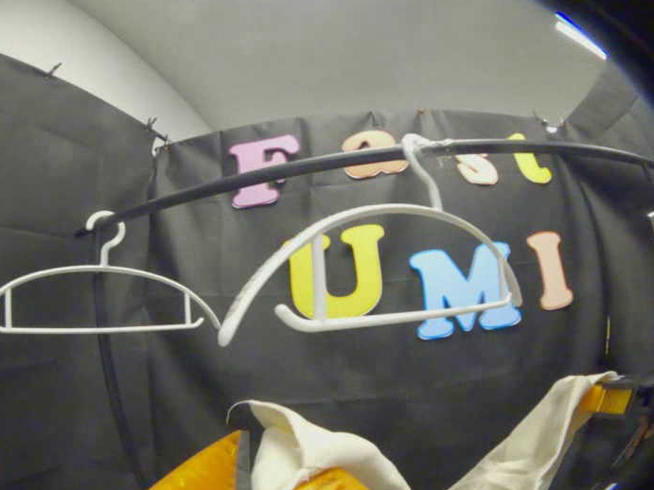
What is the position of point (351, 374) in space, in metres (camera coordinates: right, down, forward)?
(0.084, 0.397, 0.766)

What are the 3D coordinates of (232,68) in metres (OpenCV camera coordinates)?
(-0.653, -1.696, 2.034)

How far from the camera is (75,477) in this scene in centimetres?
36.0

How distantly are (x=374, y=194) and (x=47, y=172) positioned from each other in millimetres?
1098

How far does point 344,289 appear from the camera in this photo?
0.897 m

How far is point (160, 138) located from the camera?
1.320 meters

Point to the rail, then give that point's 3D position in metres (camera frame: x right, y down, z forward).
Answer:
(311, 166), at (-0.013, -0.098, 0.322)

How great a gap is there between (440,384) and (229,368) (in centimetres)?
62.9

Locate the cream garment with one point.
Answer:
(311,454)

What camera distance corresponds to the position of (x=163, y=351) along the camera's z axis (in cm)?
83.4

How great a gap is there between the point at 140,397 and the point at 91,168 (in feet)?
3.117

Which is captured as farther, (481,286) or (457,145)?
(481,286)

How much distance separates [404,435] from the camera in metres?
0.671

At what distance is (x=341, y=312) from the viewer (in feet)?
2.863

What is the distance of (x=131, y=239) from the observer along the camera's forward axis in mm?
934

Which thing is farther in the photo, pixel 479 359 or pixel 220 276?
pixel 220 276

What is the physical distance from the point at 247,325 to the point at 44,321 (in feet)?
1.983

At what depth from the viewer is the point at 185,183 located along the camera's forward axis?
1150 millimetres

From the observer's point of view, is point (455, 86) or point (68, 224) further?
point (455, 86)
